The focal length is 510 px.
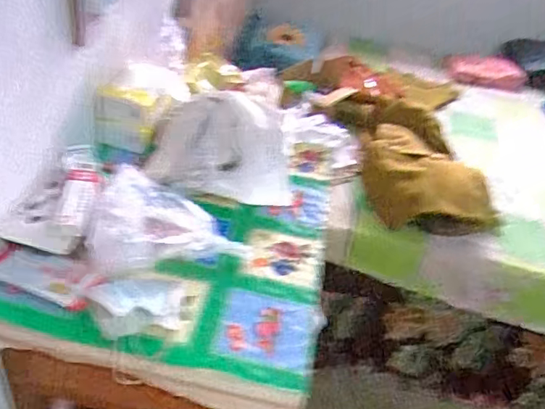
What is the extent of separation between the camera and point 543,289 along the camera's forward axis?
4.037 feet

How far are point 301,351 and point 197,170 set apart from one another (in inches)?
15.39

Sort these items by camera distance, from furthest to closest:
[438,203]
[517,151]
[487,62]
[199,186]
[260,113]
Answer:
[487,62] > [517,151] > [438,203] > [260,113] > [199,186]

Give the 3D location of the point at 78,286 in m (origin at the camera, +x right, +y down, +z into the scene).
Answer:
(-0.268, 0.114, 0.698)

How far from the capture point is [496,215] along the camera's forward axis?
128.7cm

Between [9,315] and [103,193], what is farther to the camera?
[103,193]

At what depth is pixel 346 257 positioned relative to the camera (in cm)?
126.2

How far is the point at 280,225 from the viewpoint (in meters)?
0.880

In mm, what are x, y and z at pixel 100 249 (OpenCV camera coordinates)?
(-244, 64, 717)

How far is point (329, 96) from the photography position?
4.983 feet

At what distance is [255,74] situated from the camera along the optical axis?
1566 mm

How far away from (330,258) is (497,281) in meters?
0.408

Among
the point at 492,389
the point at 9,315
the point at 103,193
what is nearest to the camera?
the point at 9,315

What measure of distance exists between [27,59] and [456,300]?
1081 millimetres

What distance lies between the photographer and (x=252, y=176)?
3.023ft

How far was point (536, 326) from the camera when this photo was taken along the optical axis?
1282 millimetres

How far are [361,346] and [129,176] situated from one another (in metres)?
0.892

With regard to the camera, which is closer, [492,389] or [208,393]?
[208,393]

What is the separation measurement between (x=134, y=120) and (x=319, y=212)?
0.393 metres

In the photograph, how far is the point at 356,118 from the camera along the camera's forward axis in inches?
61.81

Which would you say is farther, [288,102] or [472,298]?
[288,102]

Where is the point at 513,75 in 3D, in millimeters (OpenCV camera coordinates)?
(893, -477, 1902)

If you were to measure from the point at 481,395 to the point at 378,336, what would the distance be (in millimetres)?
340
